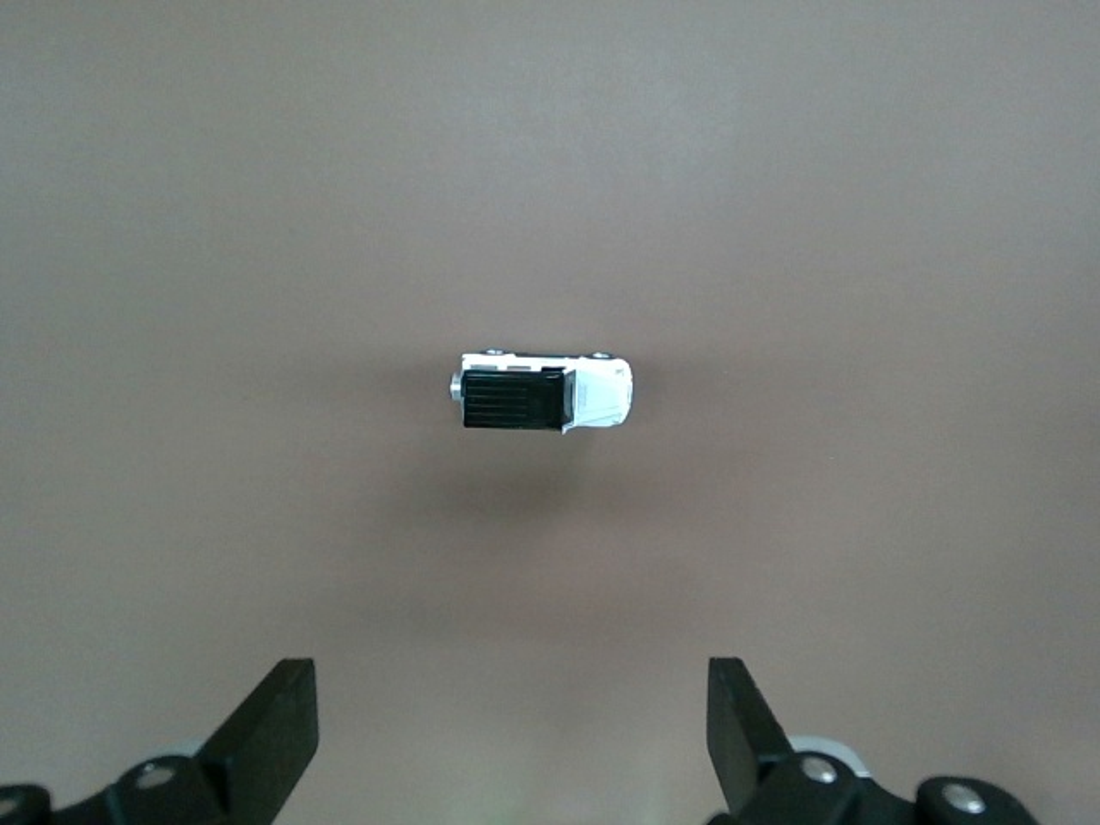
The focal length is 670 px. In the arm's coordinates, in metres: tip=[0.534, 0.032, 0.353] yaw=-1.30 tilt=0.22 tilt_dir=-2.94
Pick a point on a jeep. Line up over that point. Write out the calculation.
Jeep: at (543, 396)
Spot straight below the gripper: (546, 376)
Gap right in the image ≈ -0.003 m
Gap up in the image ≈ -0.014 m
Image right, in the arm's axes = (cos(yaw), sin(yaw)) = (cos(-1.30), sin(-1.30)) = (0.267, -0.964)
Image up, in the arm's axes = (-sin(yaw), cos(yaw)) = (0.964, 0.267)
Move = gap right × image right + gap up × image up = -0.003 × (0.267, -0.964) + (-0.014) × (0.964, 0.267) = (-0.014, -0.001) m
Target = tip + move = (0.534, 0.032) + (-0.014, -0.001) = (0.520, 0.031) m
Distance to move = √((-0.014)² + (-0.001)²) = 0.014 m
Lined up before moving (within 0.02 m)? 0.014 < 0.02, so yes
